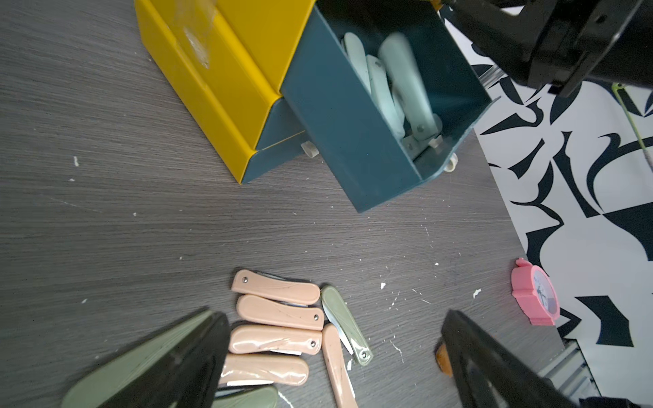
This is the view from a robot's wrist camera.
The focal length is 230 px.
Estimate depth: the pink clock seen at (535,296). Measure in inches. The pink clock seen at (535,296) sits about 18.9 in away.
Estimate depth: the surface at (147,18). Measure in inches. The surface at (147,18) sits about 9.3 in away.
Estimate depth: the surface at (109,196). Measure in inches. The surface at (109,196) sits about 8.5 in away.
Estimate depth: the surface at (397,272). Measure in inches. The surface at (397,272) sits about 14.2 in away.
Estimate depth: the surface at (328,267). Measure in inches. The surface at (328,267) sits about 12.0 in away.
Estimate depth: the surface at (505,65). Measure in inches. The surface at (505,65) sits about 5.6 in away.
